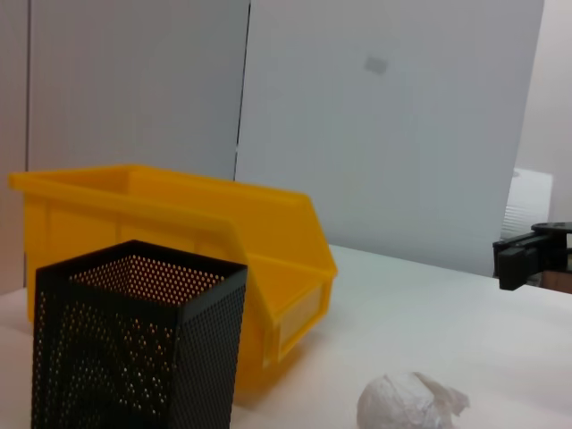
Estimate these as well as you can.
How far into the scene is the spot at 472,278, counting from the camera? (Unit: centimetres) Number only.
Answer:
69.8
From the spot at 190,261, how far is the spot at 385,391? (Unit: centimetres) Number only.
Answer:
13.2
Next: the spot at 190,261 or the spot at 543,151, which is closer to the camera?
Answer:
spot at 190,261
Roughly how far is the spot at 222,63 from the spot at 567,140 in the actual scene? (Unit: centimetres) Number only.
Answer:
219.8
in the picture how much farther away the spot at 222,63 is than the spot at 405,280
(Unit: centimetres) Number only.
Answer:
11.8
